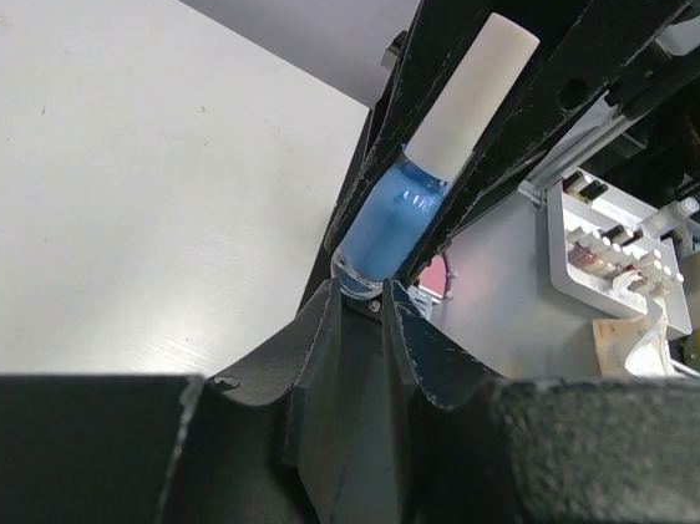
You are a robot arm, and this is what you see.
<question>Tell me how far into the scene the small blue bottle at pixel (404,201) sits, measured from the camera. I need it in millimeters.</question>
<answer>143 mm</answer>
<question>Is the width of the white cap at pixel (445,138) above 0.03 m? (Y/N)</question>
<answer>N</answer>
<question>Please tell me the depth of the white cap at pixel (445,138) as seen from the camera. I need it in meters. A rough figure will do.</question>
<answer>0.14 m</answer>
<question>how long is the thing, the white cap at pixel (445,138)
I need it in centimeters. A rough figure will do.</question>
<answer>4 cm</answer>
